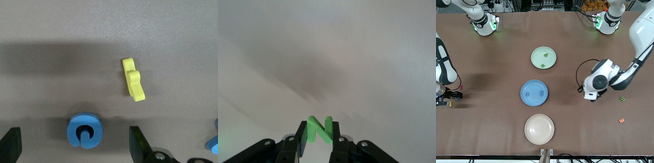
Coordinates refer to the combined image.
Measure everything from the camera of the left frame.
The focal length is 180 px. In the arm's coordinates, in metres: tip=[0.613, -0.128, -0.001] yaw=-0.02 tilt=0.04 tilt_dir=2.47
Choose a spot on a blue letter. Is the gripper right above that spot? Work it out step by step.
Blue letter: at (84, 131)
Going straight down, the gripper lands at: (75, 129)
Error right in the picture ~ 0.008 m
Error up in the picture ~ -0.001 m
Picture right, in the arm's axes = (cos(yaw), sin(yaw)) = (cos(-0.02), sin(-0.02)) = (1.000, -0.020)
Picture up, in the arm's axes = (-sin(yaw), cos(yaw)) = (0.020, 1.000)
Move = error right * picture right + error up * picture up = 0.008 * (1.000, -0.020) + (-0.001) * (0.020, 1.000) = (0.008, -0.001) m
Target = tip + move = (0.613, -0.128) + (0.008, -0.001) = (0.621, -0.129) m
Length of the move = sqrt(0.008**2 + (-0.001)**2) = 0.008 m
Lined up (within 0.02 m)? 0.008 < 0.02, so yes
